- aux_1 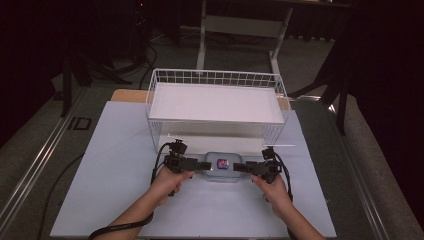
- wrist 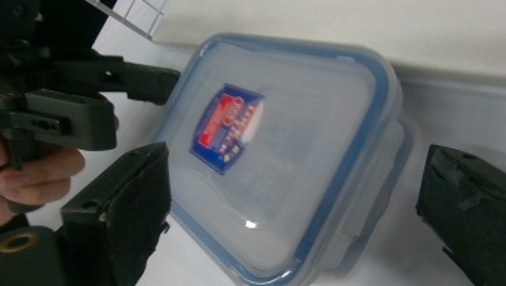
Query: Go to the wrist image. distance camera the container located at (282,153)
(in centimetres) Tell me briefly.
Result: 11.6 cm.
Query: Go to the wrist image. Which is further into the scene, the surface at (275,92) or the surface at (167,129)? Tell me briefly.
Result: The surface at (167,129).
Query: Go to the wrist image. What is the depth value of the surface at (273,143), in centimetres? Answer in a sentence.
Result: I'd say 12.0 cm.
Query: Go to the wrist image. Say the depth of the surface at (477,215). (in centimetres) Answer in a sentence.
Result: The surface at (477,215) sits about 7.2 cm away.
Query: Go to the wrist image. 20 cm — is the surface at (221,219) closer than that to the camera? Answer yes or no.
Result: yes
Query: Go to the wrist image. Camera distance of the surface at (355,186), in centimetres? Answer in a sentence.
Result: The surface at (355,186) sits about 9.8 cm away.
